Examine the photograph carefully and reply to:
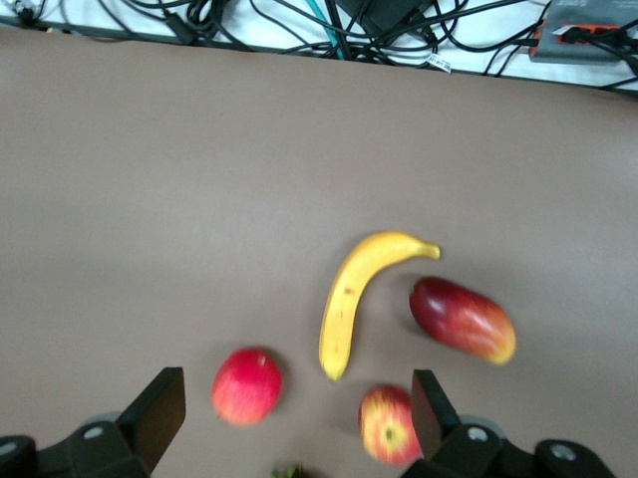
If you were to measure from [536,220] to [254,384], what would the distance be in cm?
36.3

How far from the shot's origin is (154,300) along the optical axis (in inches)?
19.19

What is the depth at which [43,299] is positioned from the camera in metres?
0.505

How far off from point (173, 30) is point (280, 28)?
134 millimetres

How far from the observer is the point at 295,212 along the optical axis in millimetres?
469

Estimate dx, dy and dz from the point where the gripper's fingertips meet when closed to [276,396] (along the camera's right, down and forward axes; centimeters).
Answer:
(-4.0, 10.7, 26.1)

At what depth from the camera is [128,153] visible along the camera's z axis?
496 mm

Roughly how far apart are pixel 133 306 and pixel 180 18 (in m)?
0.372

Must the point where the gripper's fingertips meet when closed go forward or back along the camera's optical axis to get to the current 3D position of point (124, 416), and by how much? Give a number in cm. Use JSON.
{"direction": "back", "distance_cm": 4.9}

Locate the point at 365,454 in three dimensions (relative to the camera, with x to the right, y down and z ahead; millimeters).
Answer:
(51, 250, 454)

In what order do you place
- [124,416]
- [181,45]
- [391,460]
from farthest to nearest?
1. [181,45]
2. [391,460]
3. [124,416]

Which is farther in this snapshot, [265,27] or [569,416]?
[265,27]

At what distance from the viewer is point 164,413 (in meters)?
0.132

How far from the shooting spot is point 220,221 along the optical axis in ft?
1.573

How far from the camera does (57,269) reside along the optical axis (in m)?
0.504

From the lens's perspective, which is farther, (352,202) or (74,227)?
(74,227)

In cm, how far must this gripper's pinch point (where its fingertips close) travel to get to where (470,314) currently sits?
27.9

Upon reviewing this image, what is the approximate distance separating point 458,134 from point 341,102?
5.64 inches

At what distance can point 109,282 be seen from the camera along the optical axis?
495 millimetres

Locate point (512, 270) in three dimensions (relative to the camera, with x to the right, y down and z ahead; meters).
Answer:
(0.218, 0.031, 0.439)

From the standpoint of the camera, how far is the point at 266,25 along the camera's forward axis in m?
0.480

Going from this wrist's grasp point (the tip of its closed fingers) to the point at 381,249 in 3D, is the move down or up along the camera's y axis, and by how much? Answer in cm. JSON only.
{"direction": "up", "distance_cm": 5.6}

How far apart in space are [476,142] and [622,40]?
0.563 feet

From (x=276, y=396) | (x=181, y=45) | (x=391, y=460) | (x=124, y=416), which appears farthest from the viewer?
(x=181, y=45)

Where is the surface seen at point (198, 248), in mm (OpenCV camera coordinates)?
(-154, 6, 482)

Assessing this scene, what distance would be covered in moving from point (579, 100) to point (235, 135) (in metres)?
0.403

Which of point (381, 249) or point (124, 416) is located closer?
point (124, 416)
